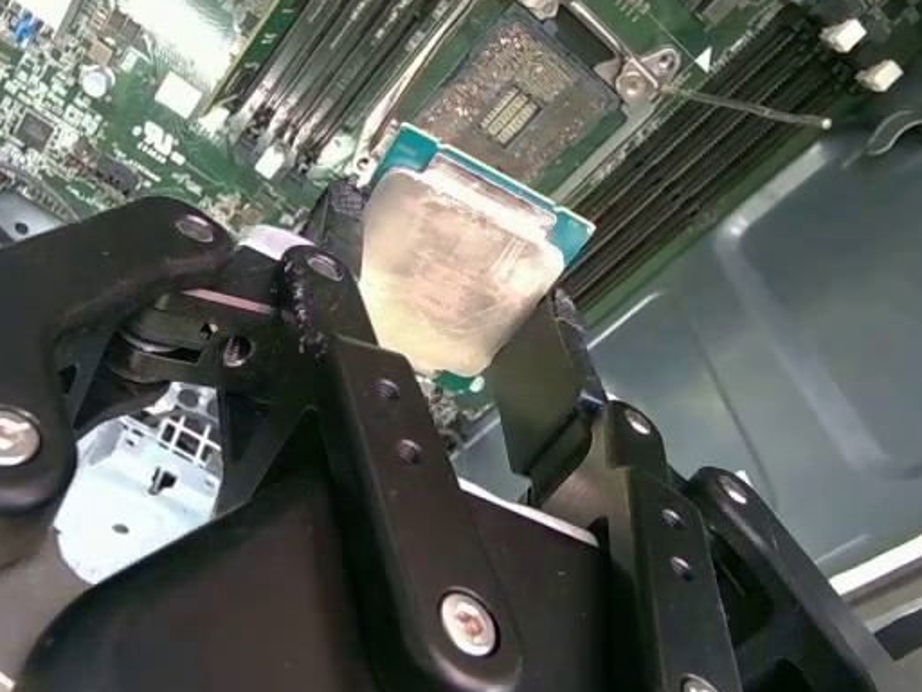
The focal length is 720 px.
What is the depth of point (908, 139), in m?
0.225
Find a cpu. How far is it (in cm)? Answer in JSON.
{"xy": [463, 253], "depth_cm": 14.3}
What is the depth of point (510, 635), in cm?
6.4
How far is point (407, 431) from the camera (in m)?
0.082
